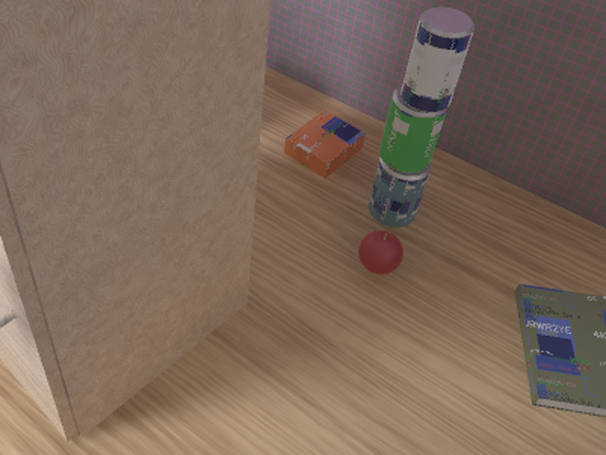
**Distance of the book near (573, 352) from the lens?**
921 millimeters.

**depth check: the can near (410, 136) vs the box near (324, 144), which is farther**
The box.

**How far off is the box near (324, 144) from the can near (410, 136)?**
220 millimeters.

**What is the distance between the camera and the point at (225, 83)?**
608 millimeters.

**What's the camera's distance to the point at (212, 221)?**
734 millimeters.

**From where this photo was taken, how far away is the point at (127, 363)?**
772 millimeters.

